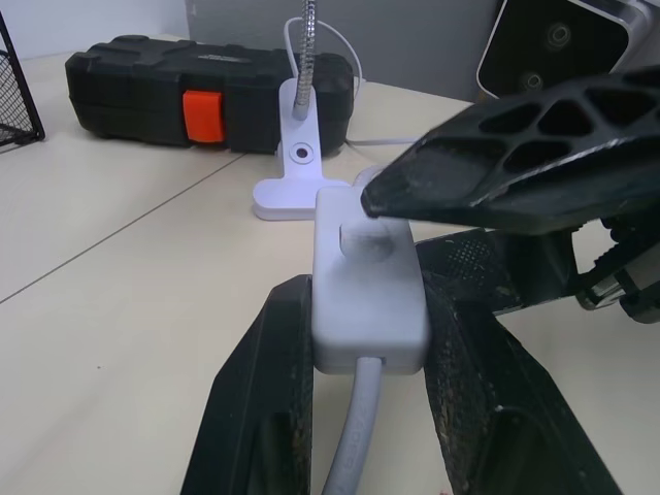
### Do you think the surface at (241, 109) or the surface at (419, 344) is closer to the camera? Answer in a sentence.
The closer one is the surface at (419, 344).

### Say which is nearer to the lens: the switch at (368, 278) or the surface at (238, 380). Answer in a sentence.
The surface at (238, 380) is in front.

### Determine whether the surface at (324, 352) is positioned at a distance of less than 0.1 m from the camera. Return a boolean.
true

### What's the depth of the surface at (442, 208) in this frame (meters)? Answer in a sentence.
The surface at (442, 208) sits about 0.076 m away.

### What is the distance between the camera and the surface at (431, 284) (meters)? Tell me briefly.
About 0.085 m.

